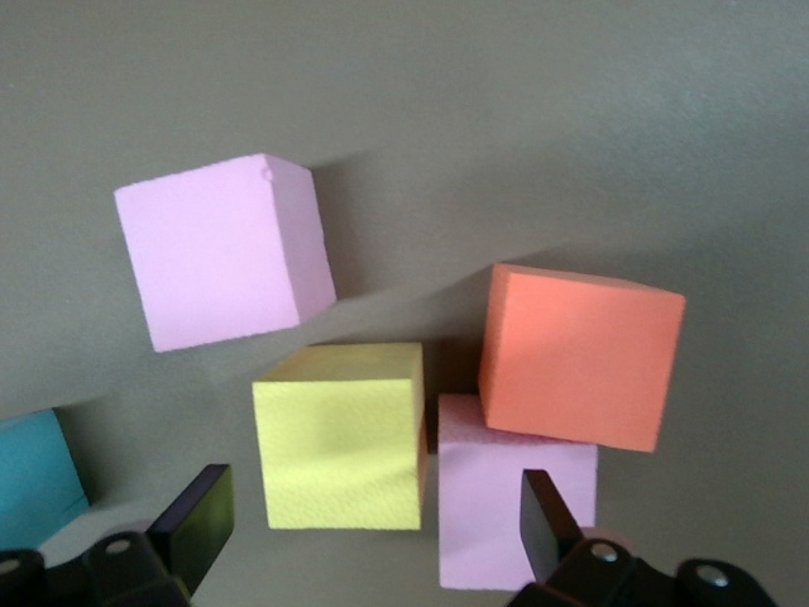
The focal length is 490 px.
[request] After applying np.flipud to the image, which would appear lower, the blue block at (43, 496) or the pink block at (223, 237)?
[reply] the pink block
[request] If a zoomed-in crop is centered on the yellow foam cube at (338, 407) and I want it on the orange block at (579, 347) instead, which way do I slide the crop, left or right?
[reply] right
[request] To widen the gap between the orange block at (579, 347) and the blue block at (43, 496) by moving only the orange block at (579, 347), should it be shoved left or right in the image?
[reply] right
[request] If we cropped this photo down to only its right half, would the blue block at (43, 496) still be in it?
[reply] no
